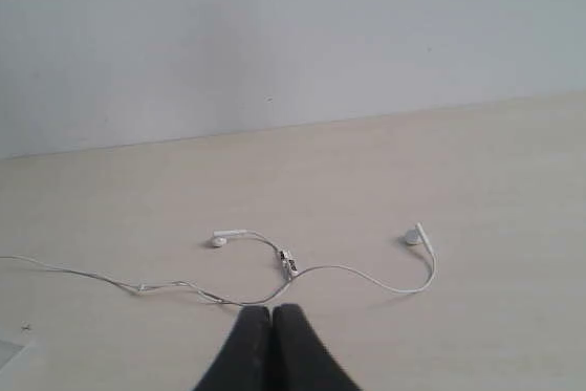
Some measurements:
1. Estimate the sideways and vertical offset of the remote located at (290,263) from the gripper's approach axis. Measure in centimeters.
Right by 2.8 centimeters; down by 14.8 centimeters
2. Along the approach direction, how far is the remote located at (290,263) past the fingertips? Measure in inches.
About 12.8 inches
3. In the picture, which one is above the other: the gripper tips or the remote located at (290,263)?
The remote located at (290,263)
